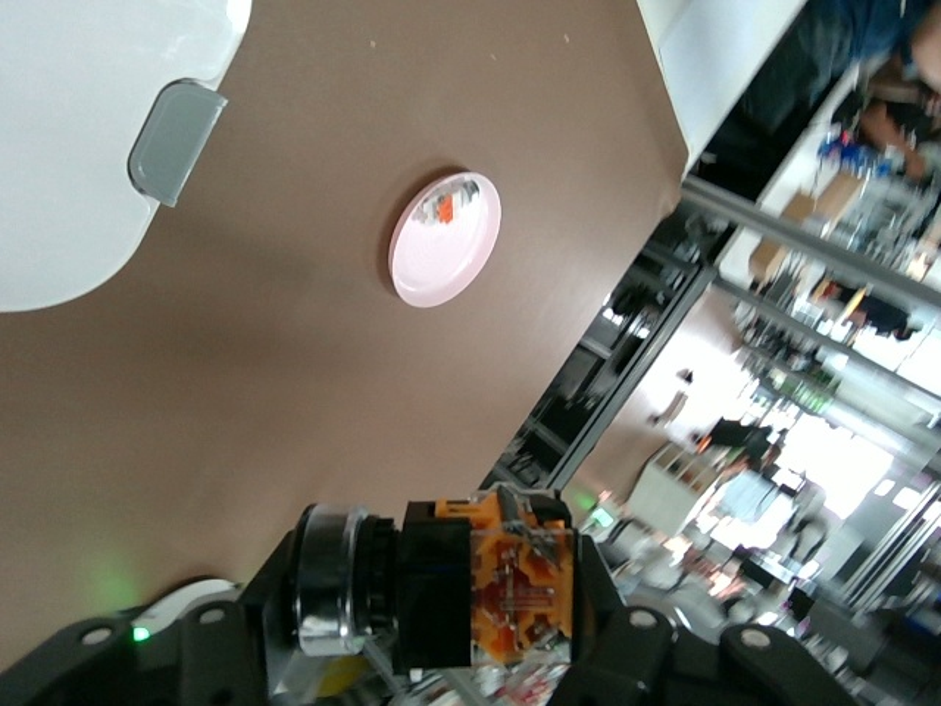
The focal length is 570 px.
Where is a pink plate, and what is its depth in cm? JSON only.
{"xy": [449, 227], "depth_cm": 71.1}
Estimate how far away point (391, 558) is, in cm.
13.5
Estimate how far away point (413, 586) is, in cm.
12.9
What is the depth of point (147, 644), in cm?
11.0
